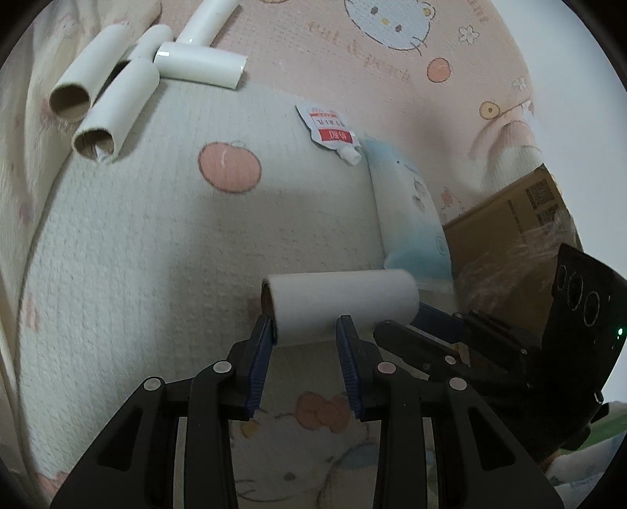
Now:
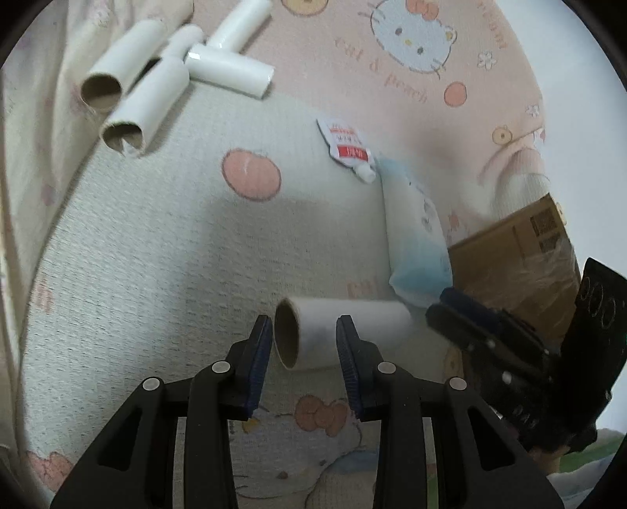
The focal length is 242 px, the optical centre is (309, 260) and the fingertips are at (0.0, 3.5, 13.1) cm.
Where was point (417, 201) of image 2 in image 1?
[407, 179]
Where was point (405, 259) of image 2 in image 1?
[399, 241]
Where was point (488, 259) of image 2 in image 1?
[485, 234]
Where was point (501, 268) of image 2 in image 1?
[500, 244]
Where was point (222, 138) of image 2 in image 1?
[197, 133]
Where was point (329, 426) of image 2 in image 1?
[333, 423]
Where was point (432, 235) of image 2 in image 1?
[425, 213]
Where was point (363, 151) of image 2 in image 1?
[346, 133]
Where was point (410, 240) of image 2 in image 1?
[402, 221]
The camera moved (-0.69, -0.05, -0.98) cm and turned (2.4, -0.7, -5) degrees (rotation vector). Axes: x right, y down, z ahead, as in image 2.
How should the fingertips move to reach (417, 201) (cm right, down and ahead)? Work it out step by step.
Same point in image 1: (407, 179)
Lens distortion: too large to triangulate
Depth by eye ≈ 24.4 cm
Right of the camera ≈ 12.1 cm
Down from the camera ≈ -6.6 cm
From the fingertips = (right, down, depth) − fingertips = (12.1, -6.6, 24.4) − (0.0, 3.5, 13.1) = (12.1, -10.1, 11.3) cm
Between the fingers? no
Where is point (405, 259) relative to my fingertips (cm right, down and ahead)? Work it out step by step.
Same point in image 1: (399, 241)
Lens distortion: small
Without the rotation = (399, 241) rotated by (-2.4, 0.7, 5) degrees = (403, 259)
Shift in x = 403 − 405 = -2 px, too small to triangulate
Depth by eye ≈ 21.8 cm
Right of the camera ≈ 9.2 cm
Down from the camera ≈ 0.0 cm
From the fingertips = (right, down, depth) − fingertips = (9.2, 0.0, 21.8) − (0.0, 3.5, 13.1) = (9.2, -3.5, 8.7) cm
Between the fingers? no
